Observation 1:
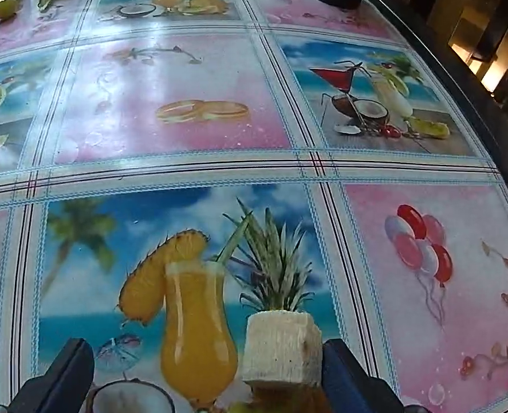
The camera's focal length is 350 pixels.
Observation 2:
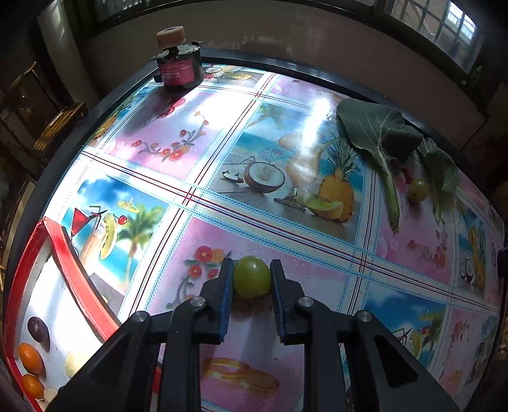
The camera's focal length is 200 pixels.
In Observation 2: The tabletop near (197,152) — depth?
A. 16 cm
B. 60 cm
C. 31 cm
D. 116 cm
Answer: A
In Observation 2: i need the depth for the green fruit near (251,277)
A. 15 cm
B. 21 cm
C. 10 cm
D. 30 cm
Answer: C
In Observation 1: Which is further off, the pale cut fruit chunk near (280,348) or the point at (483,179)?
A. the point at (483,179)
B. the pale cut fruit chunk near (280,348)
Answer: A
